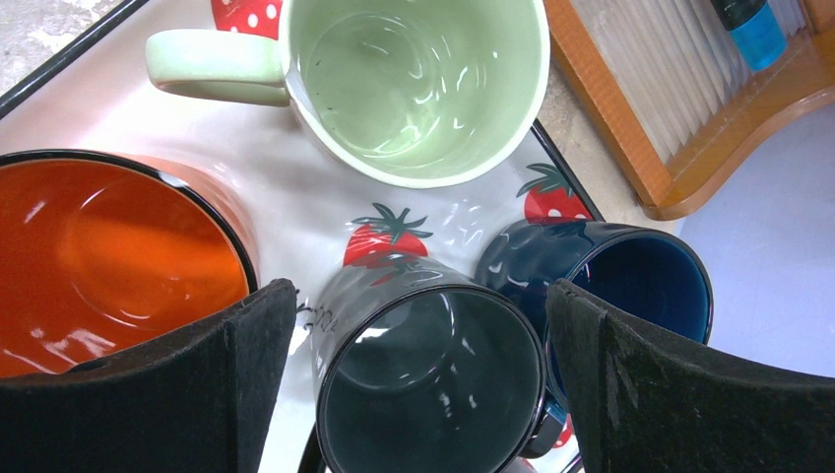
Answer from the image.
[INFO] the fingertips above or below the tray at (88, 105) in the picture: below
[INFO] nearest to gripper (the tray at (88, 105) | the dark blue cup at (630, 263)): the dark blue cup
